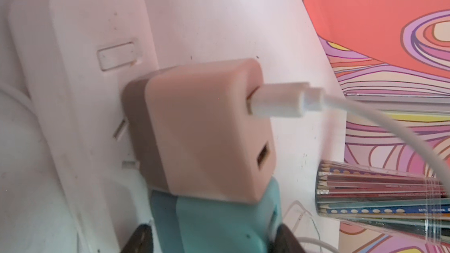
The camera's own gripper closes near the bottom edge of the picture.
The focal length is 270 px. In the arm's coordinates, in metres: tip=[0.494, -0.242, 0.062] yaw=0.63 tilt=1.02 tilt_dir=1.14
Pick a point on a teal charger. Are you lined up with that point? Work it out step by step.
Teal charger: at (213, 234)
Spot straight below the gripper: (208, 239)
Offset right in the image ~ 0.002 m
Offset up in the image ~ 0.001 m
Image right, in the arm's axes = (cos(yaw), sin(yaw)) = (cos(0.63), sin(0.63)) = (0.808, 0.589)
Image up, in the arm's axes = (-sin(yaw), cos(yaw)) = (-0.589, 0.808)
Move = offset right * image right + offset up * image up = 0.002 * (0.808, 0.589) + 0.001 * (-0.589, 0.808) = (0.001, 0.002) m
Goal = tip + move = (0.494, -0.242) + (0.001, 0.002) = (0.495, -0.240) m
Length of the move = sqrt(0.001**2 + 0.002**2) = 0.002 m
Lined up (within 0.02 m)? 0.002 < 0.02, so yes
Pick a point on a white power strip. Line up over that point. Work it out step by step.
White power strip: at (80, 26)
Spot straight below the gripper: (208, 239)
Offset right in the image ~ -0.030 m
Offset up in the image ~ 0.070 m
Image right, in the arm's axes = (cos(yaw), sin(yaw)) = (cos(0.63), sin(0.63)) = (0.808, 0.589)
Image up, in the arm's axes = (-sin(yaw), cos(yaw)) = (-0.589, 0.808)
Move = offset right * image right + offset up * image up = -0.030 * (0.808, 0.589) + 0.070 * (-0.589, 0.808) = (-0.065, 0.039) m
Goal = tip + move = (0.494, -0.242) + (-0.065, 0.039) = (0.429, -0.203) m
Length of the move = sqrt((-0.065)**2 + 0.039**2) = 0.076 m
Lined up before moving (within 0.02 m)? 0.076 >= 0.02, so no
